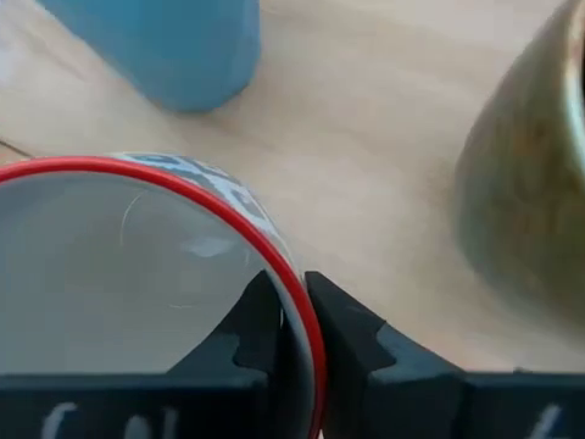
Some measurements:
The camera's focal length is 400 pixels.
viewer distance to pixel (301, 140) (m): 0.195
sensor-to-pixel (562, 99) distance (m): 0.076
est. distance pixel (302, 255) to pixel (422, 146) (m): 0.076
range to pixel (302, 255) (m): 0.185
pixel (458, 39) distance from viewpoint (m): 0.200
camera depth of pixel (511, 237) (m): 0.100
